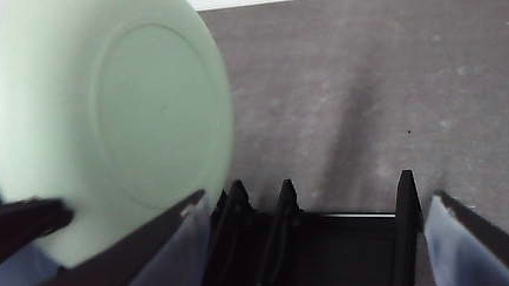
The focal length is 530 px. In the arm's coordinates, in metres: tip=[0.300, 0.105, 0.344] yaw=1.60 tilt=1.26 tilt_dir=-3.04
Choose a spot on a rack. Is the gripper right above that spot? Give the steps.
Rack: pixel (323, 261)
Where the gripper would land: below the image
Gap right in the image ≈ -0.065 m
Gap up in the image ≈ 0.198 m
Image right, in the arm's axes = (cos(yaw), sin(yaw)) = (cos(1.60), sin(1.60)) = (-0.029, 1.000)
Image up, in the arm's axes = (-sin(yaw), cos(yaw)) = (-1.000, -0.029)
Move = gap right × image right + gap up × image up = -0.065 × (-0.029, 1.000) + 0.198 × (-1.000, -0.029) = (-0.196, -0.071) m
Goal = tip + move = (0.300, 0.105) + (-0.196, -0.071) = (0.104, 0.034) m
Length of the move = √((-0.196)² + (-0.071)²) = 0.208 m
Lined up (within 0.02 m)? 0.208 ≥ 0.02, so no
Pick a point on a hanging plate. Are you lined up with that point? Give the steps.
Hanging plate: pixel (106, 109)
Where the gripper would land: below the image
Gap right in the image ≈ -0.139 m
Gap up in the image ≈ 0.144 m
Image right, in the arm's axes = (cos(yaw), sin(yaw)) = (cos(1.60), sin(1.60)) = (-0.029, 1.000)
Image up, in the arm's axes = (-sin(yaw), cos(yaw)) = (-1.000, -0.029)
Move = gap right × image right + gap up × image up = -0.139 × (-0.029, 1.000) + 0.144 × (-1.000, -0.029) = (-0.140, -0.143) m
Goal = tip + move = (0.300, 0.105) + (-0.140, -0.143) = (0.160, -0.038) m
Length of the move = √((-0.140)² + (-0.143)²) = 0.200 m
Lined up (within 0.02 m)? 0.200 ≥ 0.02, so no
